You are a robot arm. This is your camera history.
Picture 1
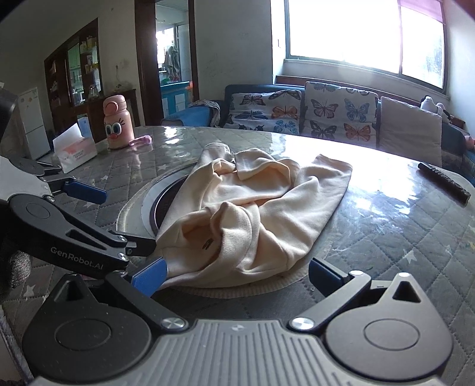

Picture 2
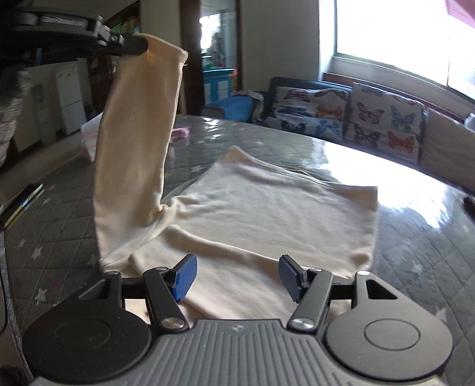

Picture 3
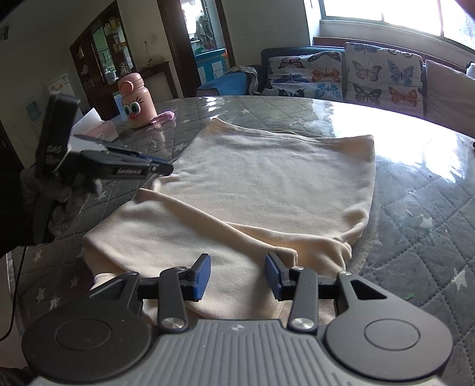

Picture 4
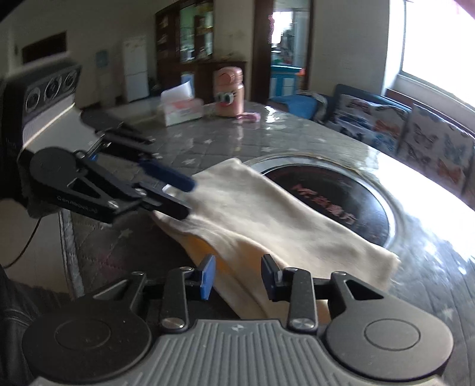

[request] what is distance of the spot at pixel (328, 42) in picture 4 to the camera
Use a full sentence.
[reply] The depth of the spot at pixel (328, 42) in picture 4 is 154.8 centimetres.
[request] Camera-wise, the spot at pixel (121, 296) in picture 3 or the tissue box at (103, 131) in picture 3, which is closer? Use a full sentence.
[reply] Looking at the spot at pixel (121, 296) in picture 3 and the tissue box at (103, 131) in picture 3, what sits nearer the lens is the spot at pixel (121, 296) in picture 3.
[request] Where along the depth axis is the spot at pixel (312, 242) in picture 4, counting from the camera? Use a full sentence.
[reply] Looking through the camera, the spot at pixel (312, 242) in picture 4 is about 22.6 centimetres away.
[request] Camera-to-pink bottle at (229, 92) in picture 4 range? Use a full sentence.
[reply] The depth of the pink bottle at (229, 92) in picture 4 is 56.8 centimetres.
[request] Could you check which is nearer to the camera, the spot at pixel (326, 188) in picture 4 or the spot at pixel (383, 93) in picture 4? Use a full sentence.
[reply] Between the spot at pixel (383, 93) in picture 4 and the spot at pixel (326, 188) in picture 4, the nearer to the camera turns out to be the spot at pixel (326, 188) in picture 4.
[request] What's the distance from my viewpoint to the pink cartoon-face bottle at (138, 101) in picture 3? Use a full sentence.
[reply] The distance between the lens and the pink cartoon-face bottle at (138, 101) in picture 3 is 47.9 centimetres.
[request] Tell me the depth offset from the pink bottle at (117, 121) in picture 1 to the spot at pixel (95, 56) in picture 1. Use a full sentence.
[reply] The difference in camera distance, the spot at pixel (95, 56) in picture 1 minus the pink bottle at (117, 121) in picture 1, is 182.2 centimetres.
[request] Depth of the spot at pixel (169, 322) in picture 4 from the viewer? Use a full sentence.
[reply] The distance from the camera to the spot at pixel (169, 322) in picture 4 comes out to 5.6 centimetres.
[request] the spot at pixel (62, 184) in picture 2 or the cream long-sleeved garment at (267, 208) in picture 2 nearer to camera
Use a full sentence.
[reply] For the spot at pixel (62, 184) in picture 2 versus the cream long-sleeved garment at (267, 208) in picture 2, closer to the camera is the cream long-sleeved garment at (267, 208) in picture 2.
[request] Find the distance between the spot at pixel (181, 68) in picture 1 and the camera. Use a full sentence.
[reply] From where the picture was taken, the spot at pixel (181, 68) in picture 1 is about 356.1 centimetres away.
